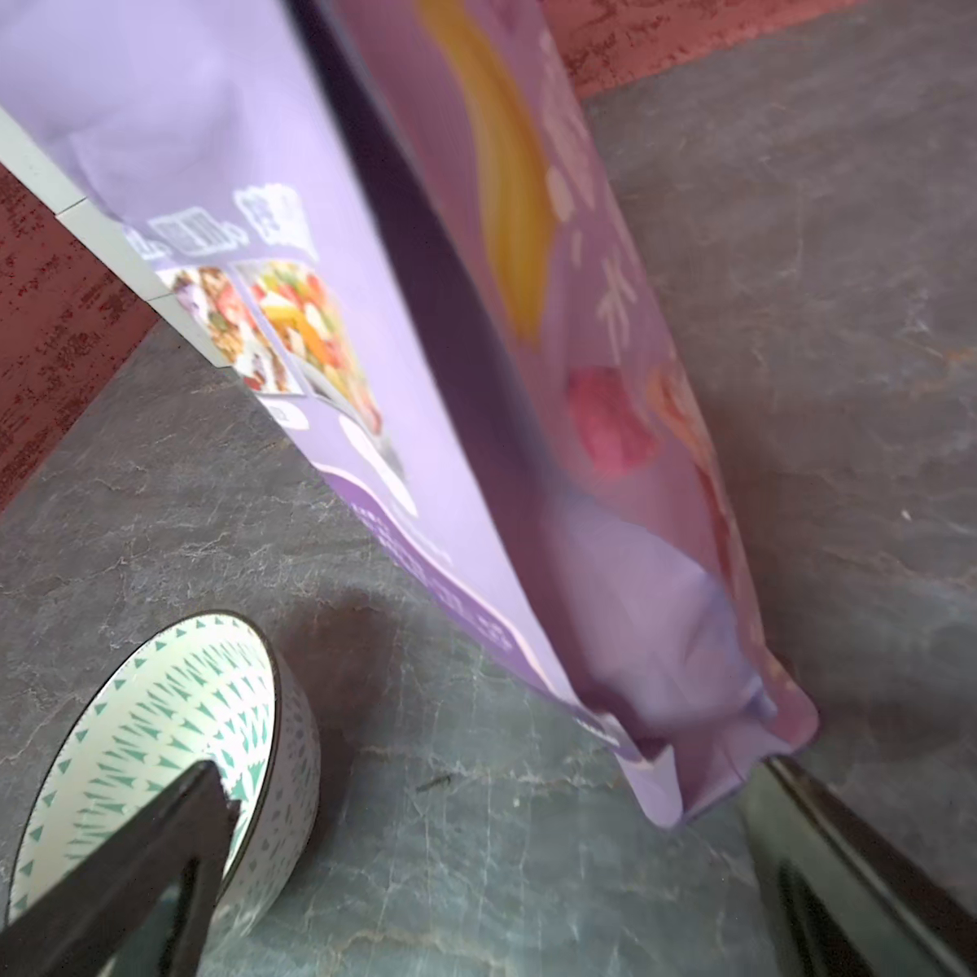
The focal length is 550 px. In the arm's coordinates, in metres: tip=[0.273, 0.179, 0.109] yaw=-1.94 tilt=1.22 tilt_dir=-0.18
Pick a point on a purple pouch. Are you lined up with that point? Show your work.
Purple pouch: pixel (346, 168)
Where the gripper would land if lowered straight down: (638, 872)
Error right in the picture ≈ 0.023 m, after correcting for the viewing angle (in raw pixels, the point is left of the landing spot)
Error up in the picture ≈ 0.041 m
Picture right, in the arm's axes = (cos(yaw), sin(yaw)) = (cos(-1.94), sin(-1.94)) = (-0.361, -0.933)
Picture up, in the arm's axes = (-sin(yaw), cos(yaw)) = (0.933, -0.361)
Move = error right * picture right + error up * picture up = 0.023 * (-0.361, -0.933) + 0.041 * (0.933, -0.361) = (0.030, -0.036) m
Goal = tip + move = (0.273, 0.179) + (0.030, -0.036) = (0.303, 0.143) m
Length of the move = sqrt(0.030^2 + (-0.036)^2) = 0.047 m
Lined up (within 0.02 m)? 0.047 >= 0.02, so no
